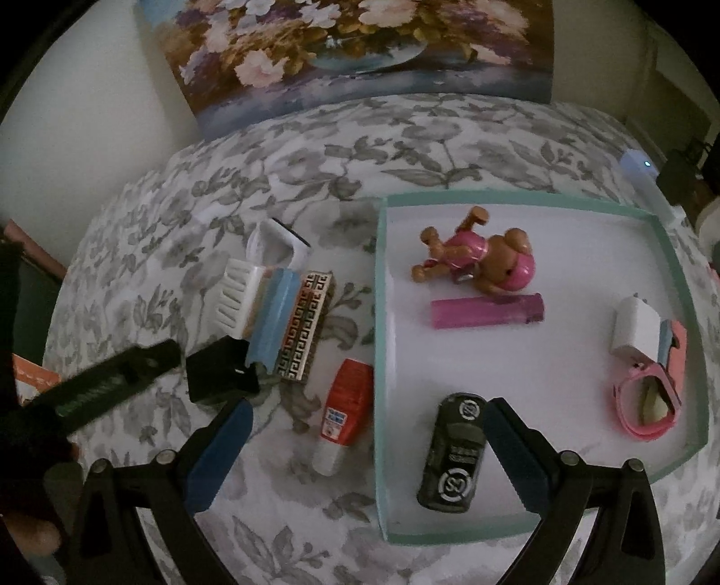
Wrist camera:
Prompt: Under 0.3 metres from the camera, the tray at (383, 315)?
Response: yes

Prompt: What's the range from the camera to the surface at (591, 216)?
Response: It's 0.175 metres away.

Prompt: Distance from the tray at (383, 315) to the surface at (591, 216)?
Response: Close to 0.215 metres.

